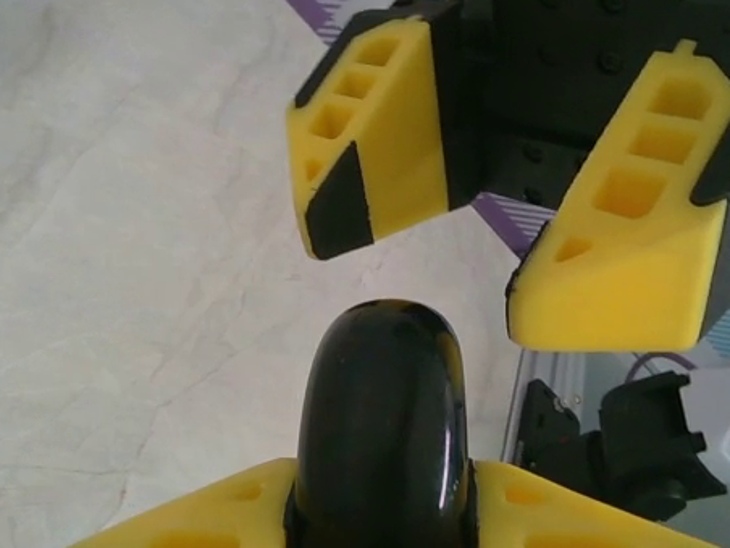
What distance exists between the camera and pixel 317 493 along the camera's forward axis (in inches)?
2.70

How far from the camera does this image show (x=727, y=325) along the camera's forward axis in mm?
748

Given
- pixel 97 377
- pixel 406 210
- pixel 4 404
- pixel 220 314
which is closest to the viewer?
pixel 406 210

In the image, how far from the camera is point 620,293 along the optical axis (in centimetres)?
10.9

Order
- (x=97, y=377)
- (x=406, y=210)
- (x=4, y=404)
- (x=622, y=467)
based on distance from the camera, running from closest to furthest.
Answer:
(x=406, y=210) < (x=4, y=404) < (x=97, y=377) < (x=622, y=467)

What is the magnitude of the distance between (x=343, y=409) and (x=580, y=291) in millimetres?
56

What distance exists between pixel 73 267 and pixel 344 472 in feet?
1.023

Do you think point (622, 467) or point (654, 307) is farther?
point (622, 467)

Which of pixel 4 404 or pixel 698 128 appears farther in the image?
pixel 4 404

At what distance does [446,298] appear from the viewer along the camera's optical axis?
1.837ft

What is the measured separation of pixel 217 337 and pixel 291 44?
1.028 ft

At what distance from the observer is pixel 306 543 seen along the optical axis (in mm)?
69

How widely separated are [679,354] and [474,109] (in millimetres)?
726

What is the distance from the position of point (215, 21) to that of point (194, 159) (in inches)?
5.97

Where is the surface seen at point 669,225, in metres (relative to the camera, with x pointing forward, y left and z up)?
(0.104, -0.051, 0.008)

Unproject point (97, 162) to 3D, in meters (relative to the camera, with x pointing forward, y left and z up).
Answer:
(0.378, 0.159, 0.066)

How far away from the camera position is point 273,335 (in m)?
0.411

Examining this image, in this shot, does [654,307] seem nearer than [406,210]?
Yes

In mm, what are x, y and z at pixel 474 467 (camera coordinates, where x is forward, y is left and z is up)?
(81, -14, -25)

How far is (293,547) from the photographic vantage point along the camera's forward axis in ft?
0.231

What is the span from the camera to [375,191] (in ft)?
0.513

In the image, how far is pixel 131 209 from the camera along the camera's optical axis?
0.379 meters

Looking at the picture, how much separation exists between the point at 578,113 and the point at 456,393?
0.399 feet
